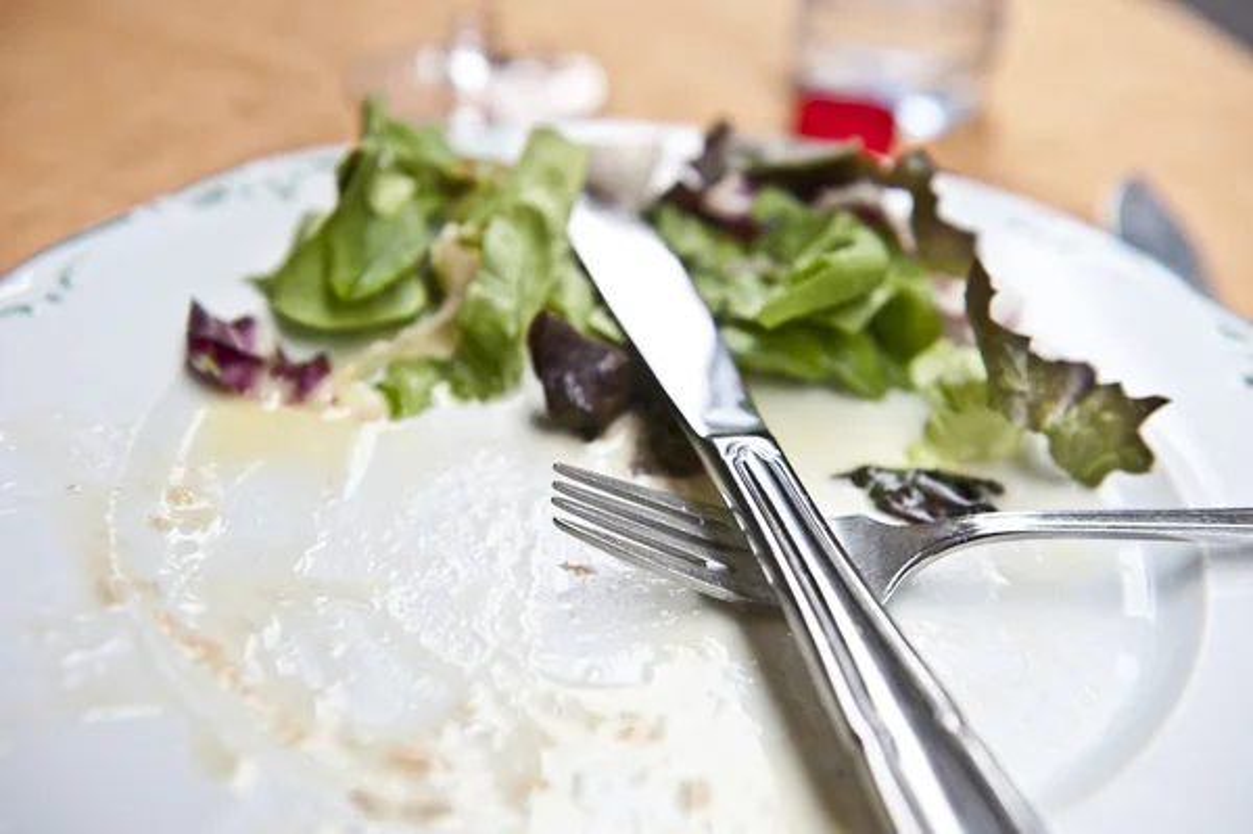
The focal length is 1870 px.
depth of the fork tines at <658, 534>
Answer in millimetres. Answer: I'd estimate 302mm.
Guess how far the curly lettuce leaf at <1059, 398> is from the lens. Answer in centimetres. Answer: 33cm, roughly.
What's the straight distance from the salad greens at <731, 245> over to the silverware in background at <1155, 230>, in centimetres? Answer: Looks like 11cm.
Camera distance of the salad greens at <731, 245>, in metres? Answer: The depth is 0.38m.
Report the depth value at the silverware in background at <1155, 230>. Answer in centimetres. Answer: The depth is 43cm.
